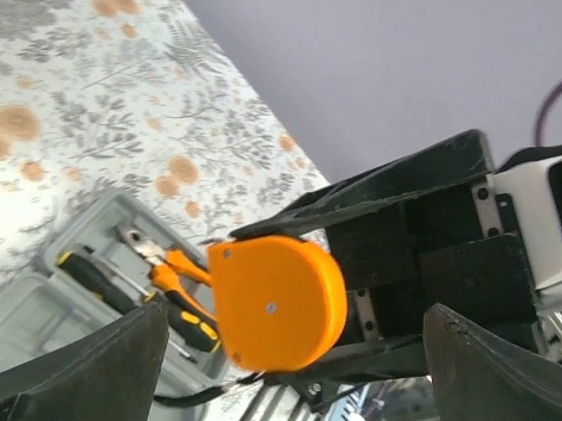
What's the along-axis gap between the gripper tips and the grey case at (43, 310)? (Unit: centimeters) Still 13.1 cm.
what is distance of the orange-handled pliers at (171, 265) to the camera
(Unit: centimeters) It's roughly 47.4 cm from the lens.
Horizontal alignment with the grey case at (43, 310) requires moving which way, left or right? Easy: left.
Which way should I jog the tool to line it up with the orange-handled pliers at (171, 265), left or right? Pretty sure it's left.
